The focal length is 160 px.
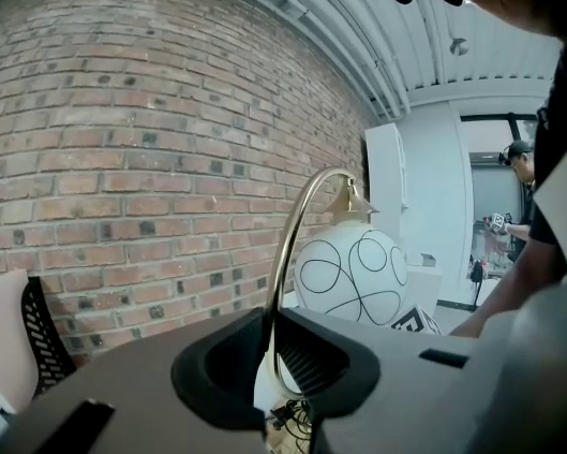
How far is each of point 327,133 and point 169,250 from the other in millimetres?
985

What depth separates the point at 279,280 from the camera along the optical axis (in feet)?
0.332

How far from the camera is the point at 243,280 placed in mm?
536

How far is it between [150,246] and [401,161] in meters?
1.606

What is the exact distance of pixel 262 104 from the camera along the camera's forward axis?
21.60 inches

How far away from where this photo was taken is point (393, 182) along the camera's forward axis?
43.69 inches

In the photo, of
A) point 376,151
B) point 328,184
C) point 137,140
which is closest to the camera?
point 137,140

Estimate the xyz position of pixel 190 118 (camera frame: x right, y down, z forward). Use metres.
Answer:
(-0.263, -0.320, 0.374)

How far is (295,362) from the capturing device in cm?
8.2

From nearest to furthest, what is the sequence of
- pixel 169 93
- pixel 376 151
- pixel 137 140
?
pixel 137 140 < pixel 169 93 < pixel 376 151

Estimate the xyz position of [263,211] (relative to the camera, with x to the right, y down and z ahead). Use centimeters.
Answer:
(-7.3, -5.5, 58.1)

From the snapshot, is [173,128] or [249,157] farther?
[249,157]

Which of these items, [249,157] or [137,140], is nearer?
[137,140]

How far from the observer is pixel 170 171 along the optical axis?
0.356 metres

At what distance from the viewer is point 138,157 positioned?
29.3cm

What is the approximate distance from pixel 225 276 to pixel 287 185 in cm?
43.2

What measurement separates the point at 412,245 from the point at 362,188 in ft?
4.035

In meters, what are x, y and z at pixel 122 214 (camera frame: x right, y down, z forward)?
(-0.380, -0.034, 0.278)

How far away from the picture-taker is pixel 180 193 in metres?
0.380

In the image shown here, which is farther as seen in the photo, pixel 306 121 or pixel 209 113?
pixel 306 121

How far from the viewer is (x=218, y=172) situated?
0.453 meters

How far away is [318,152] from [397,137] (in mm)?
810

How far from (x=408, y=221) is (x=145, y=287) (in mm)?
2401
